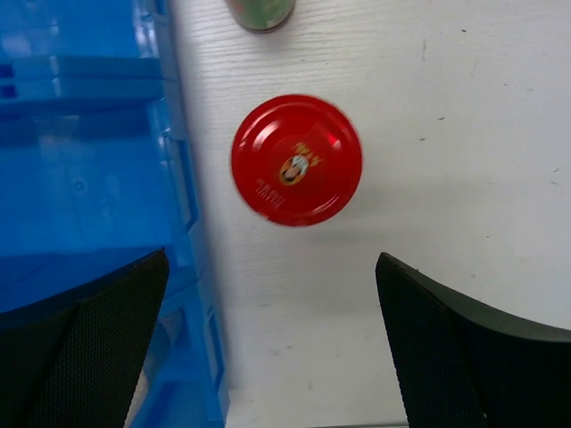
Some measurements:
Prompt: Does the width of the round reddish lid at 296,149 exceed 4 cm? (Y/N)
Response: Y.

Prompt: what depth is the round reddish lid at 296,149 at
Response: 17.0 cm.

